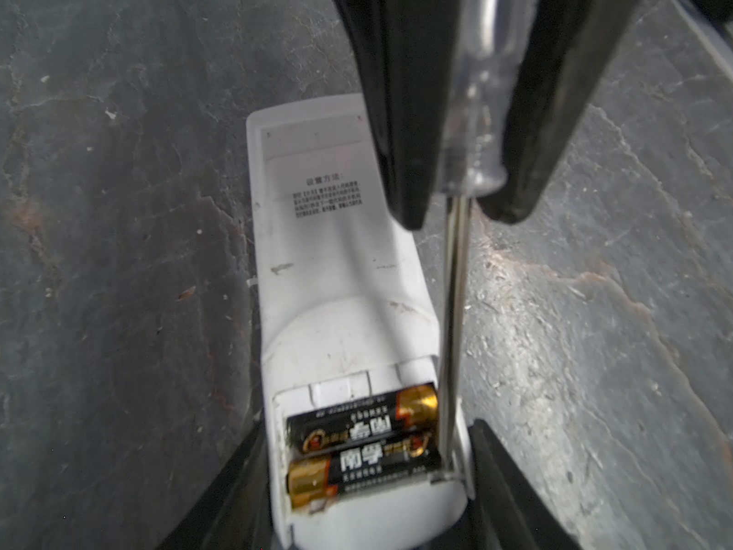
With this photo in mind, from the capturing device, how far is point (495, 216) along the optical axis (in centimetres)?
6.0

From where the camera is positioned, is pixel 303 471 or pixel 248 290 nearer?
pixel 303 471

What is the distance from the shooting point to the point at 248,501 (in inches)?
2.56

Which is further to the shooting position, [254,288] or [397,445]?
[254,288]

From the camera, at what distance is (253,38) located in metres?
0.164

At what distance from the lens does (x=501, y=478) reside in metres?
0.068

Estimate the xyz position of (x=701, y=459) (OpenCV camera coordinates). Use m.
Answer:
(0.105, 0.054, 0.097)

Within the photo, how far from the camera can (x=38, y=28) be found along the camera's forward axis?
17.0cm

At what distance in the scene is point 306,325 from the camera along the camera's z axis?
97 millimetres

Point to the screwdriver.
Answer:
(478, 119)

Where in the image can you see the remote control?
(334,248)

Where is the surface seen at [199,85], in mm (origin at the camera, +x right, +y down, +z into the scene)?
(-84, -89, 153)

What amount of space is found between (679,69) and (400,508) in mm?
225

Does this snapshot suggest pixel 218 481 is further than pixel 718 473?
No

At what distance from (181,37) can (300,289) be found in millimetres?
162

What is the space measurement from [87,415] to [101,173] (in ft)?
0.312

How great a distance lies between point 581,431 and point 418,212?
97 mm

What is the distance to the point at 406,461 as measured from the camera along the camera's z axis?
8.5 cm

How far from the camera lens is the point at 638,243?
4.75 inches
